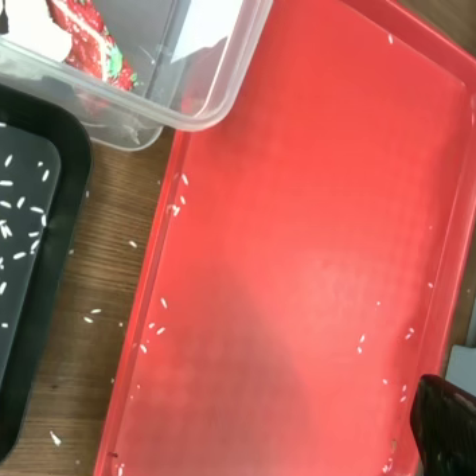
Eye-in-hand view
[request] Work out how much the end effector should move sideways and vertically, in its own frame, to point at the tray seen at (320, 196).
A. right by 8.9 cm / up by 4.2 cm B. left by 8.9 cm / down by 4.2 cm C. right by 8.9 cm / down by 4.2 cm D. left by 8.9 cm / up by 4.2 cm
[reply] C
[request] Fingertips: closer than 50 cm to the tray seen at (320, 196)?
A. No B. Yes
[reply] B
